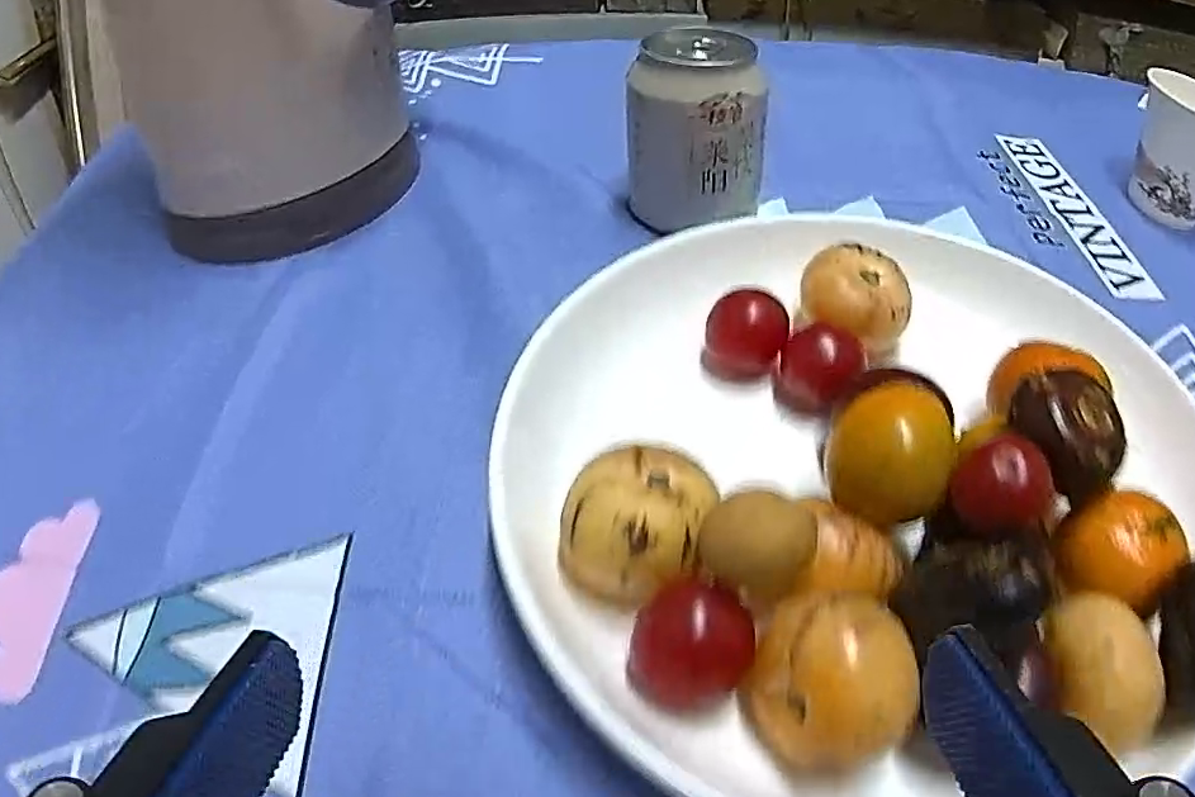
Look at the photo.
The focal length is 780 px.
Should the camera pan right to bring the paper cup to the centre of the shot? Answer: yes
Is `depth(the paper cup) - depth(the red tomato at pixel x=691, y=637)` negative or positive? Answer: positive
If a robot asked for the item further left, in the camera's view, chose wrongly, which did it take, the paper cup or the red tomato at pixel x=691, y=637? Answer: the paper cup
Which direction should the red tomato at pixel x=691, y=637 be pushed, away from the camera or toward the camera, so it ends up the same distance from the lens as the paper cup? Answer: away from the camera
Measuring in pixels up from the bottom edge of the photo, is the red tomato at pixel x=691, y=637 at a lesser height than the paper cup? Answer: yes
